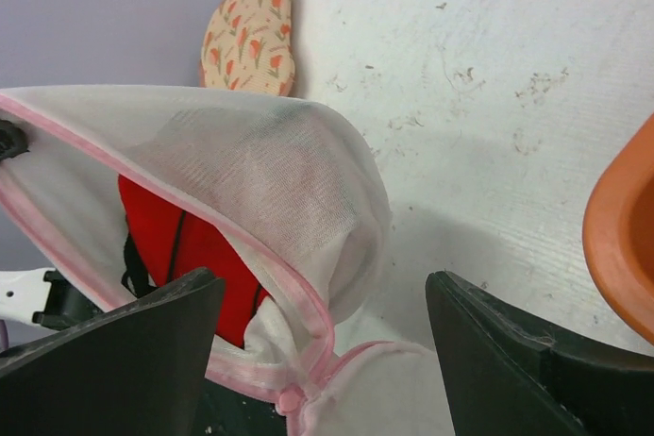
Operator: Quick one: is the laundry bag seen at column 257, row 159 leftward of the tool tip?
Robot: yes
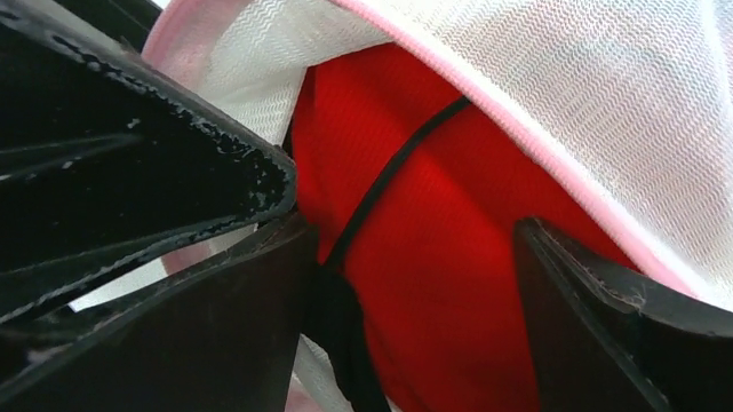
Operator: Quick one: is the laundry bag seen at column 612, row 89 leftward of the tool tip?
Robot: no
